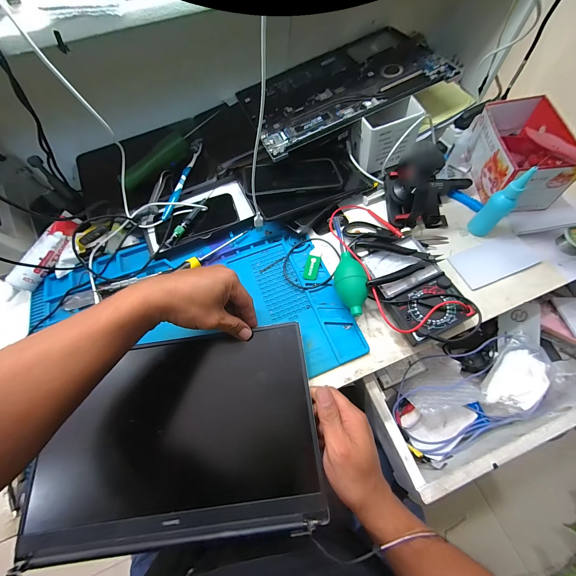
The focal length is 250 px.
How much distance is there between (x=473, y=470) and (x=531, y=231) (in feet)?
1.252

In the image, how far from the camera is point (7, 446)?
207 millimetres

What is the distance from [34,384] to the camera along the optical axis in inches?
8.39

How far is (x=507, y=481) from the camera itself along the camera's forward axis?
0.857m

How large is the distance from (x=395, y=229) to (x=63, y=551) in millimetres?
616

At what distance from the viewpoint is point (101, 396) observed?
0.382 meters

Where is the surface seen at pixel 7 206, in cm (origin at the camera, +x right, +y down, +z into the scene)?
(-47.9, -13.9, 43.4)

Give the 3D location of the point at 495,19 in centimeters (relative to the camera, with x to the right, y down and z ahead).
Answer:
(40.2, -52.0, 49.2)

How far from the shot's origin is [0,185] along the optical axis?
43.9 centimetres

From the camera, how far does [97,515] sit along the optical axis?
36.0 cm

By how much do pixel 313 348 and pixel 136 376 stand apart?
0.975 ft

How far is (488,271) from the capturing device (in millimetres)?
415

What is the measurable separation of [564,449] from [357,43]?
136.9cm

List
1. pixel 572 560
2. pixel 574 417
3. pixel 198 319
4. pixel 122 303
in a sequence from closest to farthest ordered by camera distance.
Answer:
pixel 122 303, pixel 198 319, pixel 574 417, pixel 572 560

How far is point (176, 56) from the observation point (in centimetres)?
48.6

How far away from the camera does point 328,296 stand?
0.406m

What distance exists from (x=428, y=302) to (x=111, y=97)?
2.071 feet

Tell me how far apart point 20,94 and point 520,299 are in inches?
27.96

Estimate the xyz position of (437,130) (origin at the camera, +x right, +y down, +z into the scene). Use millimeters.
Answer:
(308, -323, 521)

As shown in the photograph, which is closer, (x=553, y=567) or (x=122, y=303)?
(x=122, y=303)

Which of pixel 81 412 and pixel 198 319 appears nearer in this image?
pixel 198 319

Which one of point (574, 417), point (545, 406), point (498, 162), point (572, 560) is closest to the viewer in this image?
point (574, 417)

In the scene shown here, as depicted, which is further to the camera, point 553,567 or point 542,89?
point 542,89
